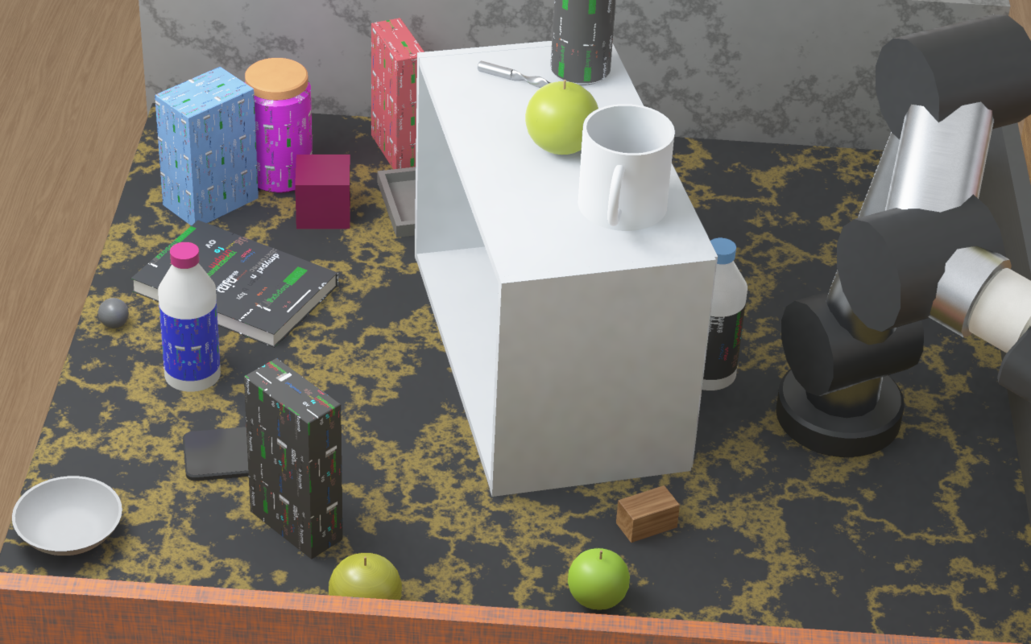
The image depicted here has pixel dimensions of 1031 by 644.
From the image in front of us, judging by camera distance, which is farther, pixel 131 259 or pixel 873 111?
pixel 873 111

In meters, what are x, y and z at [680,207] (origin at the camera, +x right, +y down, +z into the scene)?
(0.167, -0.116, 2.269)

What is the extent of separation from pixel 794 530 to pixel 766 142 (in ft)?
2.382

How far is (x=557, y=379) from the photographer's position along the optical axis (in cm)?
225.3

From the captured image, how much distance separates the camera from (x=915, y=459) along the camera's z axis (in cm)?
240.6

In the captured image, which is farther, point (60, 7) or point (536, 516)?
point (60, 7)

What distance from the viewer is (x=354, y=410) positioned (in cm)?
243.2

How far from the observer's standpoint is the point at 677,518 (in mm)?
2300

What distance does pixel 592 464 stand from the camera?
92.07 inches

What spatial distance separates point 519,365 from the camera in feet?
7.317

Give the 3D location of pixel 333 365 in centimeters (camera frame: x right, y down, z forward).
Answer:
(-20.2, 4.9, 249.0)

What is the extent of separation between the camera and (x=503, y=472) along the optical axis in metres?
2.317

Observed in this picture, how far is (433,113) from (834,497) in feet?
2.034

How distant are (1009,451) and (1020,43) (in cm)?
54.3

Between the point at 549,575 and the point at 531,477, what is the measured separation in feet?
0.412

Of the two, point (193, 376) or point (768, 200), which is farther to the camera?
point (768, 200)

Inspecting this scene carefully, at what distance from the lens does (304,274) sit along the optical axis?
2585 millimetres
